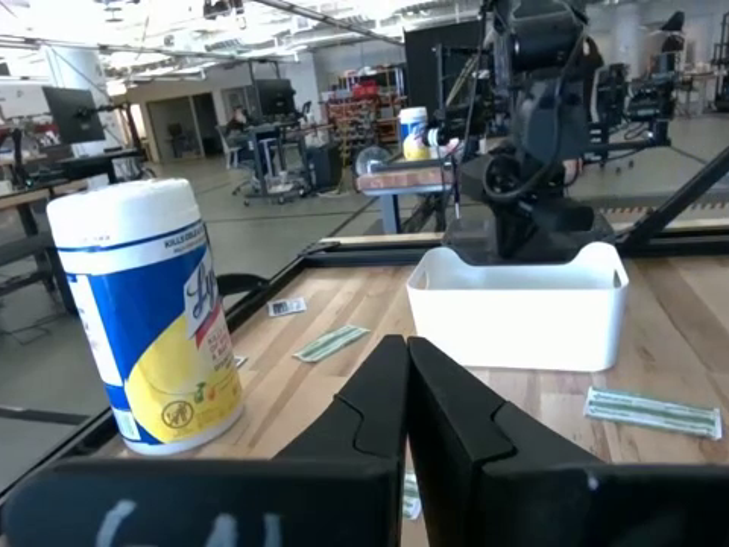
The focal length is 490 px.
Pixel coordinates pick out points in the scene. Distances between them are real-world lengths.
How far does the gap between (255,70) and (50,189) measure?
320.4 centimetres

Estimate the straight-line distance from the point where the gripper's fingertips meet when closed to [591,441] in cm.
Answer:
29.7

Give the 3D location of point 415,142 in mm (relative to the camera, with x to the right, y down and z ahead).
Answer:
(196, -508, 1905)

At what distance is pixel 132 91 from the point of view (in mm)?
4911

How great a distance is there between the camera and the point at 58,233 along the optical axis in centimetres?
33.0

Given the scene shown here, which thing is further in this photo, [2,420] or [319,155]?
[319,155]

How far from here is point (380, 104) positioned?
4.858 m

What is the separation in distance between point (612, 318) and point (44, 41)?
18.058 feet

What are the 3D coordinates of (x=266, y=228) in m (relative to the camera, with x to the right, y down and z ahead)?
(-0.788, -0.361, 3.972)

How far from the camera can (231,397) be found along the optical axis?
42.2 centimetres

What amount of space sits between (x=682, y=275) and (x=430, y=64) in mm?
2899

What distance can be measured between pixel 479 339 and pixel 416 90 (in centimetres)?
301.8

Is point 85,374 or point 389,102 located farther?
point 389,102

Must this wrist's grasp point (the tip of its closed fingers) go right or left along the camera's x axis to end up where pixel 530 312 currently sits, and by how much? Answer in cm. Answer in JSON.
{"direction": "right", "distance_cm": 12.9}

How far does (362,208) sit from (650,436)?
13.015 feet

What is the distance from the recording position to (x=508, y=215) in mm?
530

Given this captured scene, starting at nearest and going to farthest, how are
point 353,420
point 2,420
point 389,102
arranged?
point 353,420 → point 2,420 → point 389,102

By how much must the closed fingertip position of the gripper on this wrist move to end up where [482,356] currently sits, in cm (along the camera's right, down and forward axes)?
(9.6, 5.5, 33.7)

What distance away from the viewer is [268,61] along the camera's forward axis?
496.6cm

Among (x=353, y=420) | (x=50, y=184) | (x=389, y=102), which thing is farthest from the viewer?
(x=389, y=102)

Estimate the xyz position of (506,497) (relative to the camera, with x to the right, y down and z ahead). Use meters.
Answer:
(0.015, 0.024, 0.053)

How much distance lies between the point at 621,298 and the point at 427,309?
160 mm

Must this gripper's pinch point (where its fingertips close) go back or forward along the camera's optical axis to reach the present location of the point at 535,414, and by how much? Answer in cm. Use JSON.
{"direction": "forward", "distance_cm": 27.5}

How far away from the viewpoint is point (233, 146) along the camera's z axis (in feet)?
16.314

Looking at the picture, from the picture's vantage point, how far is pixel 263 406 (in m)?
0.450

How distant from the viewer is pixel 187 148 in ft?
16.990

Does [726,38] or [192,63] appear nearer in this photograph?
[726,38]
